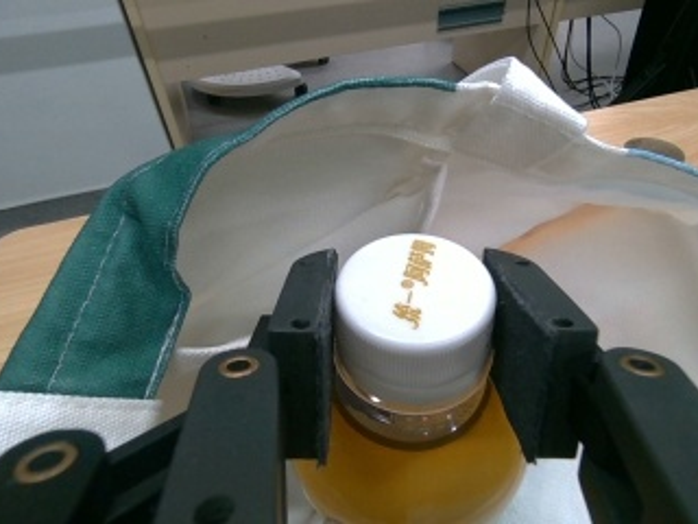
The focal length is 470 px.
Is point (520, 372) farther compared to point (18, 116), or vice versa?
point (18, 116)

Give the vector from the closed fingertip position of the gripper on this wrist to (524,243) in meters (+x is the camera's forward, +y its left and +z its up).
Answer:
(0.127, -0.077, 0.016)

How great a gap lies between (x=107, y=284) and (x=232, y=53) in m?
1.265

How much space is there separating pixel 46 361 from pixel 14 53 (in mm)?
1270

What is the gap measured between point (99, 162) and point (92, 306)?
4.410 feet

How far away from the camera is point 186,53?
47.32 inches

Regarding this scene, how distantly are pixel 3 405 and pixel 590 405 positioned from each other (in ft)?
0.387

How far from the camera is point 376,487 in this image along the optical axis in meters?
0.083

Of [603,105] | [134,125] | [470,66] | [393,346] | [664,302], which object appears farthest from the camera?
[470,66]

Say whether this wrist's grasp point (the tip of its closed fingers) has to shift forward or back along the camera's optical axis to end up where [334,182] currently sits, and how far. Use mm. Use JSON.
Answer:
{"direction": "forward", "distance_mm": 49}

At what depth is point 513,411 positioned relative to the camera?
8.2cm

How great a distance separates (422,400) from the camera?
0.079m

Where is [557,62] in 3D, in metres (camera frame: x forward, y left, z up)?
(1.568, -0.704, 0.674)

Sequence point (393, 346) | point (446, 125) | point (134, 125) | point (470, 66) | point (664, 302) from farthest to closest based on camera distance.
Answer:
point (470, 66), point (134, 125), point (664, 302), point (446, 125), point (393, 346)

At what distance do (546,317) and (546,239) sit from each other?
0.179 metres

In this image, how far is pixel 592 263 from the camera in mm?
227

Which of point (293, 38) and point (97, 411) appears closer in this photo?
point (97, 411)

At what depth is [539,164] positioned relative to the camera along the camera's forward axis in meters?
0.113

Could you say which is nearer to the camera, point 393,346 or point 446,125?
point 393,346

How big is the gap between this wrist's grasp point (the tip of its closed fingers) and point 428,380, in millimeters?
37

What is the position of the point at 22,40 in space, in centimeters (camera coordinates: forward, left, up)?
(105.6, 72.5, 49.3)

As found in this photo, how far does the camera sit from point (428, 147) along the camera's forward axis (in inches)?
5.05

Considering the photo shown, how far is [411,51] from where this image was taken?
2101mm

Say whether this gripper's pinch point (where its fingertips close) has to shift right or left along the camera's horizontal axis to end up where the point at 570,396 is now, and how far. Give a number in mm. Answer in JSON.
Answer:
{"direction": "right", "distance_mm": 21}

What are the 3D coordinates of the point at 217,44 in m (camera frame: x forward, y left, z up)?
(1.210, 0.337, 0.556)

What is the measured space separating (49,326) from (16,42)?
125.5cm

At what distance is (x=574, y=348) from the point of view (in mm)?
69
